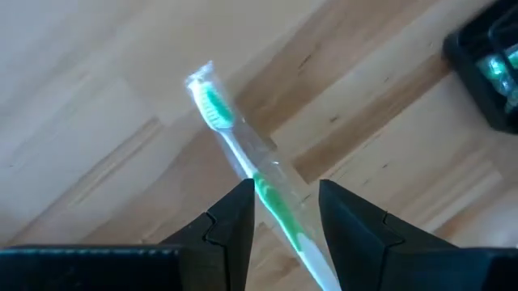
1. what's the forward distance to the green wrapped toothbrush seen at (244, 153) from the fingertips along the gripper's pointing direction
About 6.9 centimetres.
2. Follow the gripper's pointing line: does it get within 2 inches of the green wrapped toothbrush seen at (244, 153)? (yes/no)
Yes.
